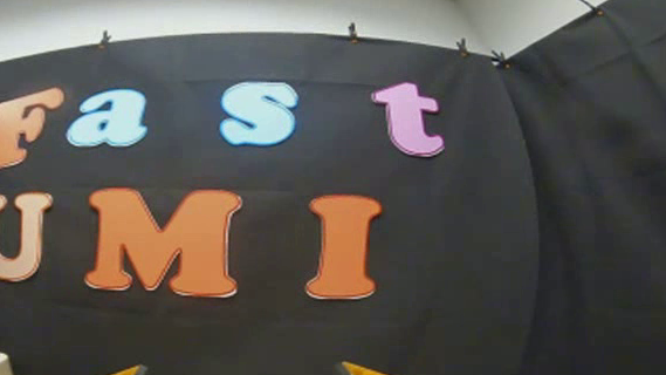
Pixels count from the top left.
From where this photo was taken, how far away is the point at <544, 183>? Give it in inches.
38.5 in

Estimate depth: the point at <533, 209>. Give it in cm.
98.7 cm

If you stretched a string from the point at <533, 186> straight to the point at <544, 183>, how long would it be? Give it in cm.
4.0 cm

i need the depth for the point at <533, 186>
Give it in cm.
100.5 cm

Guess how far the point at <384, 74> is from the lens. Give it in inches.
39.9 in

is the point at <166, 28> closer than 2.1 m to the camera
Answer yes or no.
Yes

